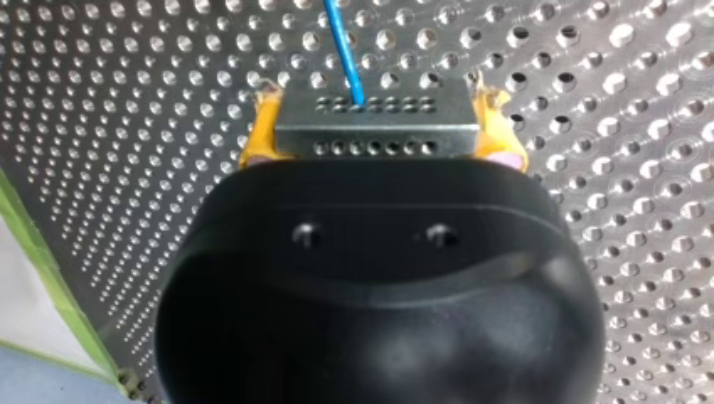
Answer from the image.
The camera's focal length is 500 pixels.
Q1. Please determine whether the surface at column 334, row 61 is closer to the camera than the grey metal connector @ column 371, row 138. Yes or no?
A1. No

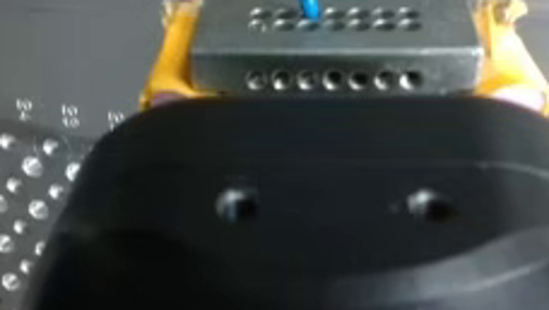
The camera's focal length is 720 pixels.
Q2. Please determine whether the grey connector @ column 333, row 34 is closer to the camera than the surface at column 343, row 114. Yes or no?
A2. No

